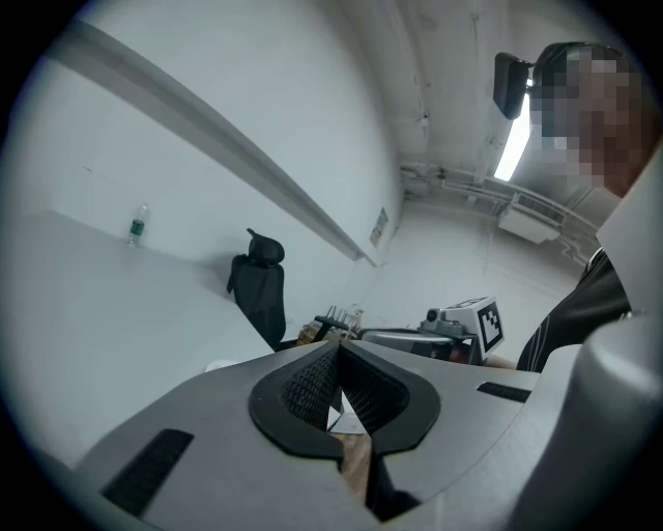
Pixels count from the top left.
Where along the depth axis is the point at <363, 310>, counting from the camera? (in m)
2.53
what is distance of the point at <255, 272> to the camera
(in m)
0.77
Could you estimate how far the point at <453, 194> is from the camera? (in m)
2.32
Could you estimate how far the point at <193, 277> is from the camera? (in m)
0.56
